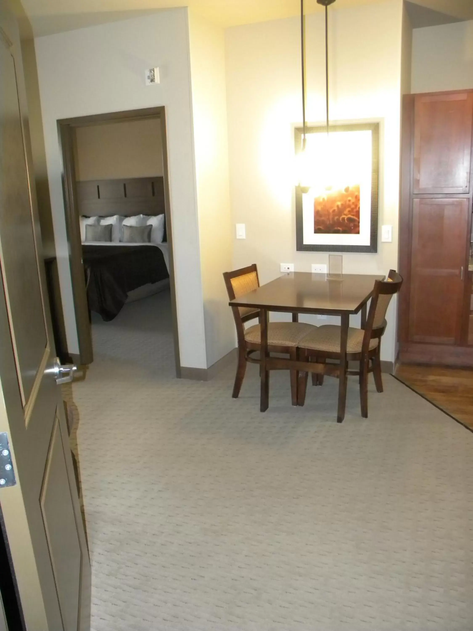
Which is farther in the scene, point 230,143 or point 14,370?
point 230,143

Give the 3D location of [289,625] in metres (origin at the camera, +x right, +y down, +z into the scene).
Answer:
(0.19, 1.09, 1.86)

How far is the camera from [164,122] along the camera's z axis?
3.78m

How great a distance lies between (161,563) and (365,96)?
10.9ft

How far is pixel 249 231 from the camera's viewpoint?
4363 mm

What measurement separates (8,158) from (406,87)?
12.3 feet

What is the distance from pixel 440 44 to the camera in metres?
4.25

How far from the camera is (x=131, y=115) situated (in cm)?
387

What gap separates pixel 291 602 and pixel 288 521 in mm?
472

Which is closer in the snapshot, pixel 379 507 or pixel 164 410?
pixel 379 507

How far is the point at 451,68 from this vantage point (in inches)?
168

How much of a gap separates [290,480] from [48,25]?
3502mm

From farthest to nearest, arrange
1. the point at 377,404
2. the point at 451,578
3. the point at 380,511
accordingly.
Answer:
the point at 377,404, the point at 380,511, the point at 451,578

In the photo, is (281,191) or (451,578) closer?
(451,578)

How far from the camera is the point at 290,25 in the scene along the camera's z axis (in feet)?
12.7

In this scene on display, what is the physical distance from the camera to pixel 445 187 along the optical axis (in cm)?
395

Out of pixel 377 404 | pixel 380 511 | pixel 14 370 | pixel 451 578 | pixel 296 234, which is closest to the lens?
pixel 14 370

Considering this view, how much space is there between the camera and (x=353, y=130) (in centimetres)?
386

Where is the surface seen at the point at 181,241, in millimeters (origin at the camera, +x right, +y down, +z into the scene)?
(-408, -552, 3945)

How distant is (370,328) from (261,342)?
27.9 inches

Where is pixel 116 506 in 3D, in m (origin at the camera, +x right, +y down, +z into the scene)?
(-0.59, 0.93, 2.57)

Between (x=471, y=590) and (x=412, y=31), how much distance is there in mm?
4093

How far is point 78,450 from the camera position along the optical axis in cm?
312
